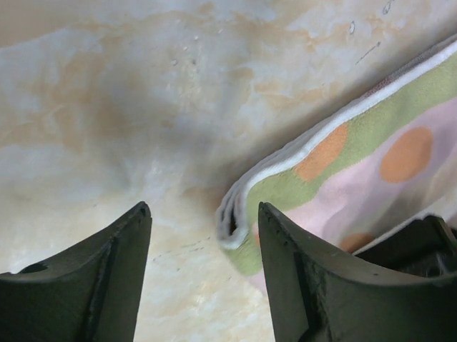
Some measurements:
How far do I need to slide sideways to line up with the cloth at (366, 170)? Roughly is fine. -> 11 cm to the right.
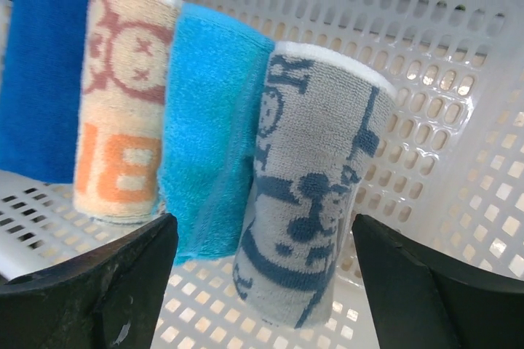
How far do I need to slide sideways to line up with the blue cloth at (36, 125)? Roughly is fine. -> 15 cm to the left.
